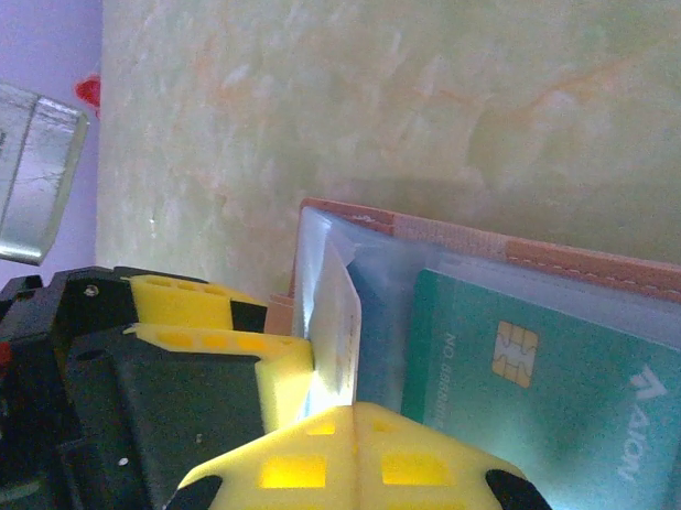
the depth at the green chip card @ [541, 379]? Roughly 0.088m.
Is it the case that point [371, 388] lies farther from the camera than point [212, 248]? Nope
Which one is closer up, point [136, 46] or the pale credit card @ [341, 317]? The pale credit card @ [341, 317] is the nearer one.
